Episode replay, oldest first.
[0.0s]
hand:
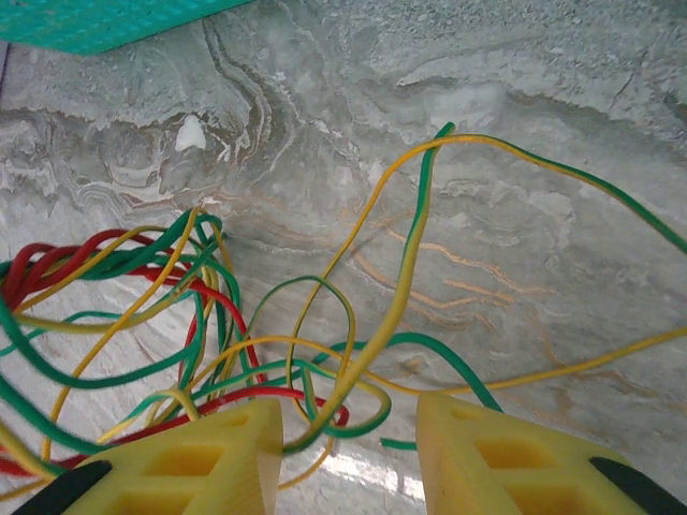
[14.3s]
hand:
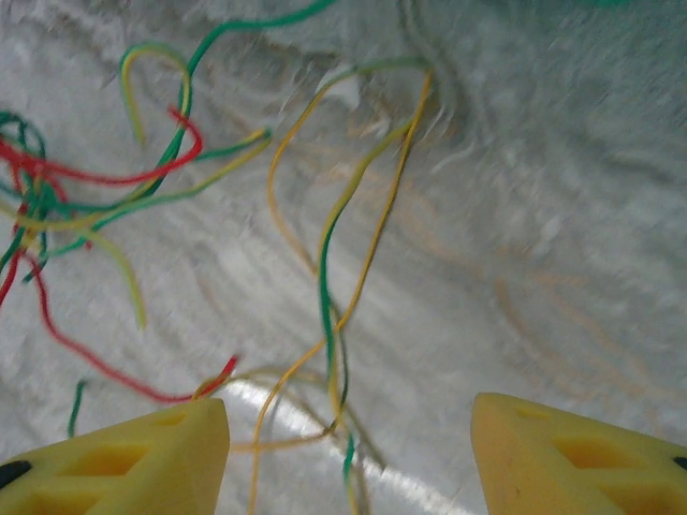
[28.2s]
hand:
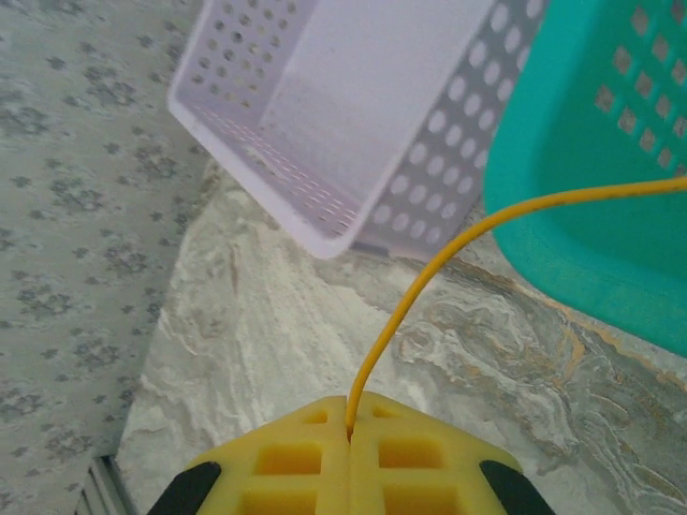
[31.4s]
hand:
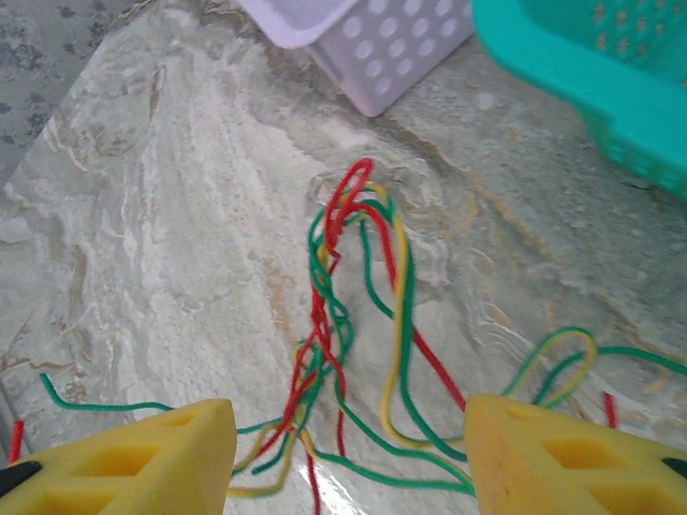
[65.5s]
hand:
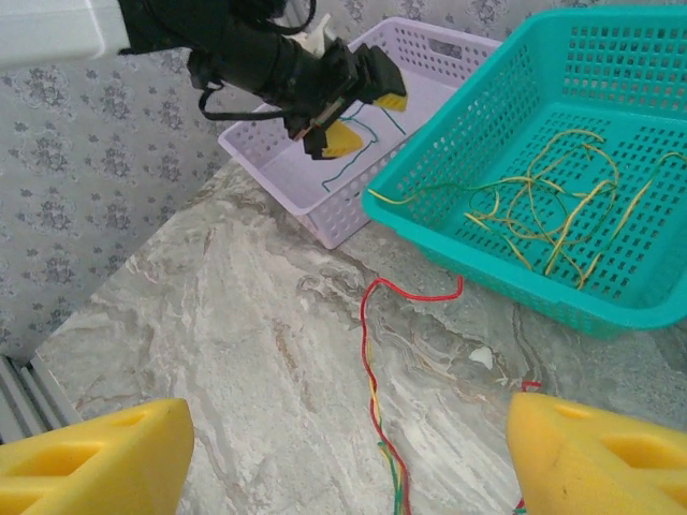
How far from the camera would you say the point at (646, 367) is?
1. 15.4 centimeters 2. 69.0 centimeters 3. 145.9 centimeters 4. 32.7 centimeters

4

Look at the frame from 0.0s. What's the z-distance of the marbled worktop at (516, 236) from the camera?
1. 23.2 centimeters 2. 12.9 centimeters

2

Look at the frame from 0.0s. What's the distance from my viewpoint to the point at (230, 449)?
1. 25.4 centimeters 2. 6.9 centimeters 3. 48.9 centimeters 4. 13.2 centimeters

2

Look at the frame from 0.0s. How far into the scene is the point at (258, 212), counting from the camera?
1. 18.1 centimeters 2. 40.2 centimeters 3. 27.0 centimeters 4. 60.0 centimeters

1

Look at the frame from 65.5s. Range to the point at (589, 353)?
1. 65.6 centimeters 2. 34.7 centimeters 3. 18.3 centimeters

2

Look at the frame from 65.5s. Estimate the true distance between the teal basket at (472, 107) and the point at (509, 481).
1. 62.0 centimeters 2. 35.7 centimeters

2

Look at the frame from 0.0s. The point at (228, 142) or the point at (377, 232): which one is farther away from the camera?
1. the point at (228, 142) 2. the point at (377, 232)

1

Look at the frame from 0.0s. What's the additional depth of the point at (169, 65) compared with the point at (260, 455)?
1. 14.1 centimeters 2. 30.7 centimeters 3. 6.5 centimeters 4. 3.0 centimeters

1

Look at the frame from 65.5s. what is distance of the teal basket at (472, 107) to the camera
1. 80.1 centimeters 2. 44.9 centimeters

2

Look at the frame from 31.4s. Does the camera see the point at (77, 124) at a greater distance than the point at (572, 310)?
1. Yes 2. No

1

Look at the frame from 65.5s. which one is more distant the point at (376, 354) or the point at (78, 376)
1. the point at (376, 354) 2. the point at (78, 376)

2

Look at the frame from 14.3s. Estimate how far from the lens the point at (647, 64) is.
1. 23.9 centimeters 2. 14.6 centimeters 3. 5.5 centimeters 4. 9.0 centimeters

2

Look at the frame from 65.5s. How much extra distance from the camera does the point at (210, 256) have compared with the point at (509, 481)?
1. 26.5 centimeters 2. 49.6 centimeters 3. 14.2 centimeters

1

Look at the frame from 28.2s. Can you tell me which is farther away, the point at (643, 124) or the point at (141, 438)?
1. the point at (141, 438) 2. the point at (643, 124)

1

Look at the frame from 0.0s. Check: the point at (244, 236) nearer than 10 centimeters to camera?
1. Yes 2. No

2

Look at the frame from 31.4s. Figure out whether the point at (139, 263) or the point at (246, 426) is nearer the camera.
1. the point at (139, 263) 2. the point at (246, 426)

2

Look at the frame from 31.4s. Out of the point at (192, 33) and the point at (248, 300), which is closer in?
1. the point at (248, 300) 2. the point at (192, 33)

1

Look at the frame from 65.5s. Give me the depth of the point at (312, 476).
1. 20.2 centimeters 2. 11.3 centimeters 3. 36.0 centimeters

3

